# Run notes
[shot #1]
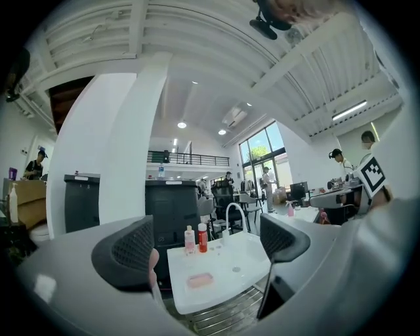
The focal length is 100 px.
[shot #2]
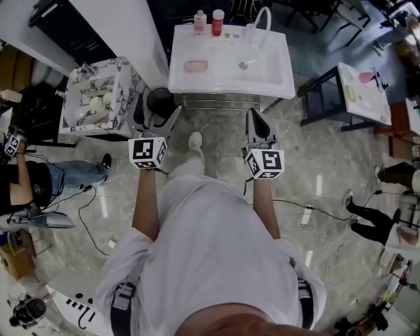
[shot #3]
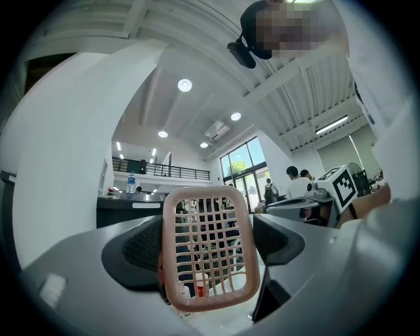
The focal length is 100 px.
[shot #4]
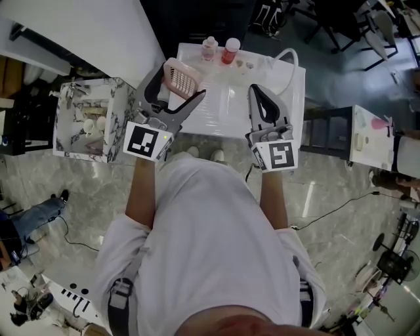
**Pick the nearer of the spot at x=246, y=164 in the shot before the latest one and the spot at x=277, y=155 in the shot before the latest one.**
The spot at x=277, y=155 in the shot before the latest one is the nearer one.

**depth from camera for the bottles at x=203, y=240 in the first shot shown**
58 cm, roughly.

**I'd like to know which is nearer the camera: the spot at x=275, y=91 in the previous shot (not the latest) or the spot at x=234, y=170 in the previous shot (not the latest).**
The spot at x=275, y=91 in the previous shot (not the latest) is in front.

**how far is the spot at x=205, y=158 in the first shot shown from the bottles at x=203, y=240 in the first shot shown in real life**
The distance is about 635 cm.

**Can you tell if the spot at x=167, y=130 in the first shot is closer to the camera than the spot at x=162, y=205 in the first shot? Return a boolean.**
False

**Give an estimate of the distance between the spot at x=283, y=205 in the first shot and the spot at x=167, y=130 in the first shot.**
Best guess: 726 cm.

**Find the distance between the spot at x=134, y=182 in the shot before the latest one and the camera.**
I'd say 74 cm.

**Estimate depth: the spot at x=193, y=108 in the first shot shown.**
493 cm or so.

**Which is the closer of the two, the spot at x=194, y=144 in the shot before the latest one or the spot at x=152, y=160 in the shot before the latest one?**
The closer one is the spot at x=152, y=160 in the shot before the latest one.

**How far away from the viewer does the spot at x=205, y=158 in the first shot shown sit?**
Somewhere near 682 cm.

